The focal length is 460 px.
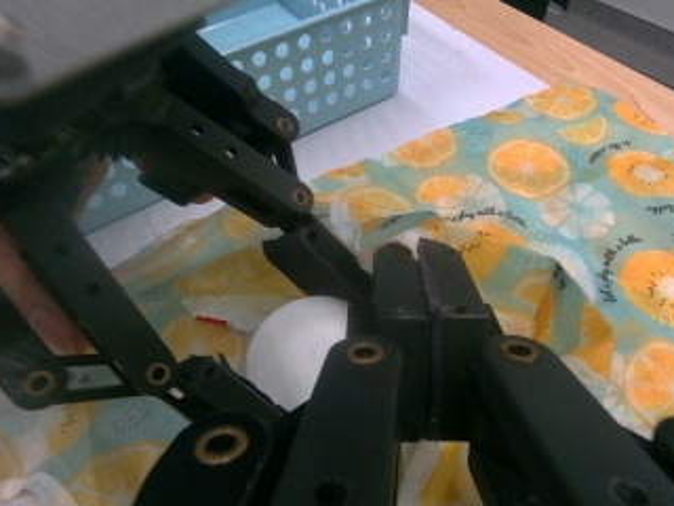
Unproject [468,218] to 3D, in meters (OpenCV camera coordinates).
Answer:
(0.078, -0.021, 0.265)

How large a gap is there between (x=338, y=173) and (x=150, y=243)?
12.0 cm

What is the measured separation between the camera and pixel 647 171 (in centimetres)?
26.4

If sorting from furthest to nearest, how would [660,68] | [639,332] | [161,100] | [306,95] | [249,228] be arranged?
[660,68] → [306,95] → [249,228] → [639,332] → [161,100]

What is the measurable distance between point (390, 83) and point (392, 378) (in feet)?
0.96

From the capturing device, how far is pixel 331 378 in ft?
0.27

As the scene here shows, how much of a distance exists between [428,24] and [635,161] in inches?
8.86

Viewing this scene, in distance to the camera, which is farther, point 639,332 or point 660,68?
point 660,68

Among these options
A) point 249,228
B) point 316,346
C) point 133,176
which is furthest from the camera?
point 133,176

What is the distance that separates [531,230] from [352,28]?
16.4cm

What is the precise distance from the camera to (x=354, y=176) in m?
0.29

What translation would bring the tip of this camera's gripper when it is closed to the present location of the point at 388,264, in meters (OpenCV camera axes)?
(-0.003, -0.005, 0.019)

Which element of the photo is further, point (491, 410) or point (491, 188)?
point (491, 188)

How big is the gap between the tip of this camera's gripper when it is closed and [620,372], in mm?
151

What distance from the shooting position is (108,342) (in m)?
0.09

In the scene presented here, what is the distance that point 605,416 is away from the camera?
2.70 inches

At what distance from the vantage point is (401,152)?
0.30 m

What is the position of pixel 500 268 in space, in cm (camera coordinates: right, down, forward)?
(8.7, 0.8, 23.6)

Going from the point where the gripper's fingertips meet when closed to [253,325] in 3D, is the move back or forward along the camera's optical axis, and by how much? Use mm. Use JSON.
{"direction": "forward", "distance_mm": 122}

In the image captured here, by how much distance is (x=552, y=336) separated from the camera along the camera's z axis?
21.2cm

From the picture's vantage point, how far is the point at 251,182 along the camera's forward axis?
0.11m

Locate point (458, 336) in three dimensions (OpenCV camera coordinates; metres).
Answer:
(0.027, 0.019, 0.100)

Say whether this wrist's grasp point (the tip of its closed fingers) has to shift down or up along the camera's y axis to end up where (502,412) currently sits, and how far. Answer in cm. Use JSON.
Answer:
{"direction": "down", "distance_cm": 1.9}

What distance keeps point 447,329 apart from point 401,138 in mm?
237

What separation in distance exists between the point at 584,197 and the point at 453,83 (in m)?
0.14

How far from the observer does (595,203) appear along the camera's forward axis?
0.26m

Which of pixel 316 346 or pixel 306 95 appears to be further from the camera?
pixel 306 95
